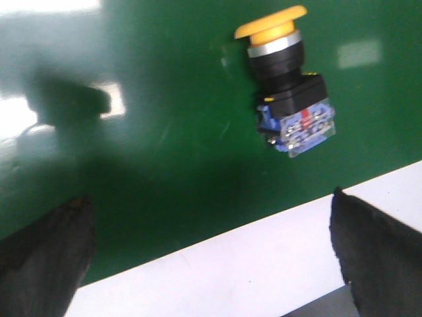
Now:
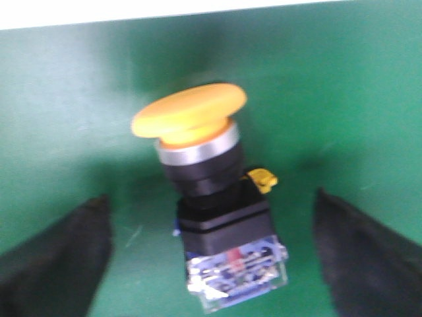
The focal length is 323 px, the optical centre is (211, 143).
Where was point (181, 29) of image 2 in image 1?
out of view
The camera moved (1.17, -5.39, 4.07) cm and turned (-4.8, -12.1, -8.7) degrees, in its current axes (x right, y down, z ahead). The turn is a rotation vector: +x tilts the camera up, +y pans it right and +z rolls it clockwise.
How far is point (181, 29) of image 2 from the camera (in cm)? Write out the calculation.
Same point in image 1: out of view, so can't triangulate
Estimated depth ≈ 12.1 cm
